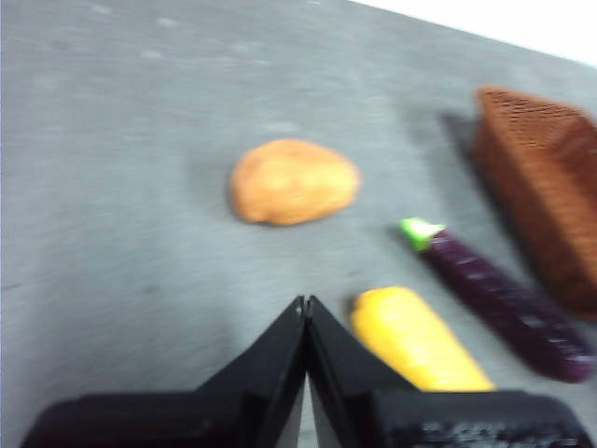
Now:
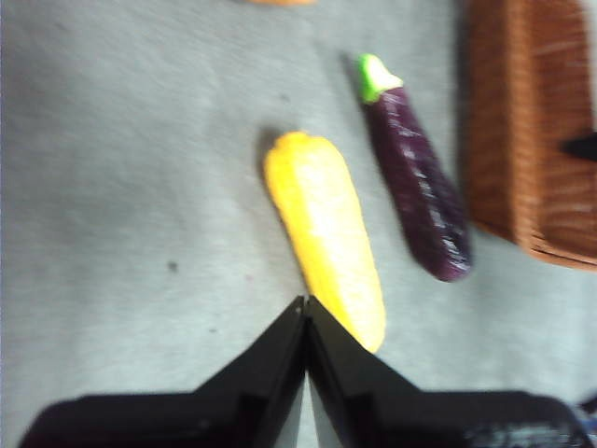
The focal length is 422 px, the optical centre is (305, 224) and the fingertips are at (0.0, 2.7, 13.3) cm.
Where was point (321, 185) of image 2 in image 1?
[403, 322]
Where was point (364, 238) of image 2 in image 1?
[463, 357]
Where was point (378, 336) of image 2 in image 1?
out of view
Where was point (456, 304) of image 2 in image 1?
out of view
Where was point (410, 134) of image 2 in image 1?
[468, 261]
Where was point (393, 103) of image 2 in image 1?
[440, 243]
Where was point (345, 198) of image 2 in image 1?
[429, 326]
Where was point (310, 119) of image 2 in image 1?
[379, 281]
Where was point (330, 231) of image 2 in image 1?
[428, 359]
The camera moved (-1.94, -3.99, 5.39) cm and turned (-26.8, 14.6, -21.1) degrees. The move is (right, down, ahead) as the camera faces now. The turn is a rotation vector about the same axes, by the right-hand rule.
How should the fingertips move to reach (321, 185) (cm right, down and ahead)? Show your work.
Match in image 1: (403, 322)
Lens distortion: small
With the camera's turn undone = (403, 322) rotated by (26.8, -14.6, 21.1) degrees = (290, 133)
Disparity in y = 133 - 185 = -52 px
Pixels from centre = 133 - 224 = -91 px
Depth = (focal length × move down - pixels from centre × move ahead) / disparity = (422 × (-3.99) - (-91) × 5.39) / (-52) = (-1683.78 - (-490.49)) / (-52) = -1193.29 / (-52) = 22.9 cm
Right of the camera = (x - centre x) × depth / focal length = (321 - 305) × 22.9 / 422 = 0.9 cm
Down from the camera = (y - centre y) × depth / focal length = (185 - 224) × 22.9 / 422 = -2.1 cm
From the fingertips = (right, down, depth) - fingertips = (0.9, -2.1, 22.9) - (0.0, 2.7, 13.3) = (0.9, -4.8, 9.6) cm
Between the fingers? no
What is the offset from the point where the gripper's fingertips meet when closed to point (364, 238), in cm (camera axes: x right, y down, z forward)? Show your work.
Match in image 1: (463, 357)
Lens distortion: small
With the camera's turn undone = (463, 357) rotated by (26.8, -14.6, 21.1) degrees = (327, 181)
Disparity in y = 181 - 238 = -57 px
Pixels from centre = 181 - 224 = -43 px
Depth = (focal length × move down - pixels from centre × move ahead) / disparity = (422 × (-3.99) - (-43) × 5.39) / (-57) = (-1683.78 - (-231.77)) / (-57) = -1452.01 / (-57) = 25.5 cm
Right of the camera = (x - centre x) × depth / focal length = (364 - 305) × 25.5 / 422 = 3.6 cm
Down from the camera = (y - centre y) × depth / focal length = (238 - 224) × 25.5 / 422 = 0.8 cm
From the fingertips = (right, down, depth) - fingertips = (3.6, 0.8, 25.5) - (0.0, 2.7, 13.3) = (3.6, -1.9, 12.2) cm
Between the fingers? no
